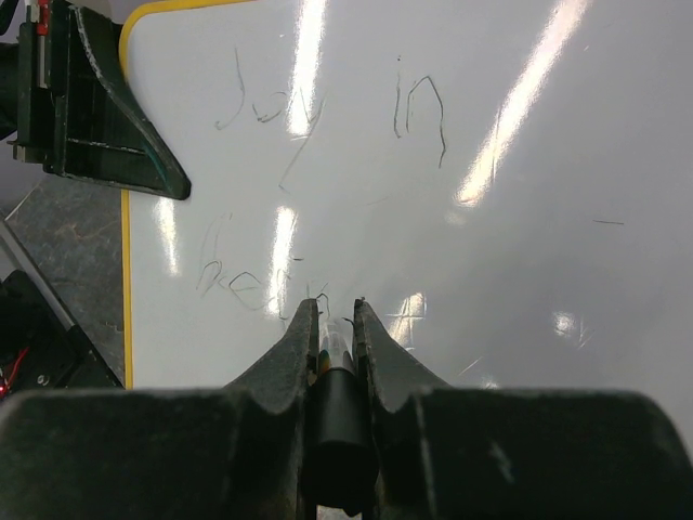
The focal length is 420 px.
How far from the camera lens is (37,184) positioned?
60.8 cm

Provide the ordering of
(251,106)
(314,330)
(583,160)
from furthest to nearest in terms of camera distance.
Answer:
(251,106) > (583,160) > (314,330)

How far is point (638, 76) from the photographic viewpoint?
0.154 m

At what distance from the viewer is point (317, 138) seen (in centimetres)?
22.0

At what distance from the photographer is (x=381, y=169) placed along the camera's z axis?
0.676ft

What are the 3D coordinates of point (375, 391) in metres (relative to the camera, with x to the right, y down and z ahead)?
(0.006, 0.024, 0.076)

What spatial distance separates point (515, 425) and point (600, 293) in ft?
0.534

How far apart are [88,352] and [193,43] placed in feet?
1.037

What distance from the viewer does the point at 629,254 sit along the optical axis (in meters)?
0.163

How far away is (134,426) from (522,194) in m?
0.176

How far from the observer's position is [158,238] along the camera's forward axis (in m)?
0.275

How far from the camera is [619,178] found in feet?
0.527

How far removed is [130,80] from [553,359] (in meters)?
0.288

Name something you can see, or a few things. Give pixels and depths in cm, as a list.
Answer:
- marker [334, 352]: 11.7 cm

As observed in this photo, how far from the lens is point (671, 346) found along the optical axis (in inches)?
6.32

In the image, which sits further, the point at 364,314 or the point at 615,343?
the point at 615,343

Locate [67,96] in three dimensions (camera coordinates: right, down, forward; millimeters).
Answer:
(-164, -97, 247)

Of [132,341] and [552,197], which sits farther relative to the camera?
[132,341]
